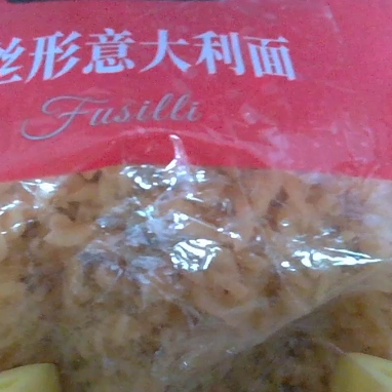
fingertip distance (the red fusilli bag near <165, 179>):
1.9 in
